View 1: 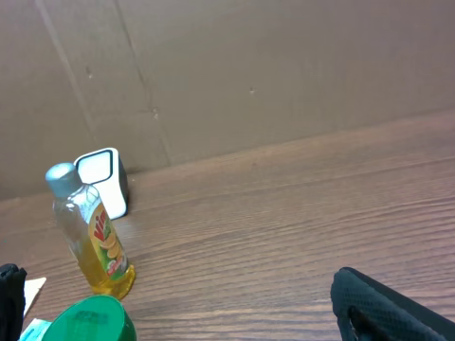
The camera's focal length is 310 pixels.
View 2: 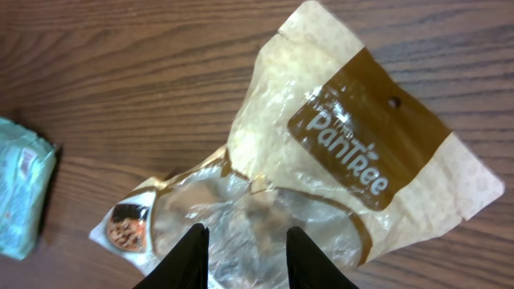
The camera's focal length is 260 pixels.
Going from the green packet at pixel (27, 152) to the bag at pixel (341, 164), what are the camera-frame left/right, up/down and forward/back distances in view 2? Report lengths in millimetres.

263 right, then 2 down, then 100 back

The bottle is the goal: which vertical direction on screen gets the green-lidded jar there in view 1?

up

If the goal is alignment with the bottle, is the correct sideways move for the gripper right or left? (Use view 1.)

left

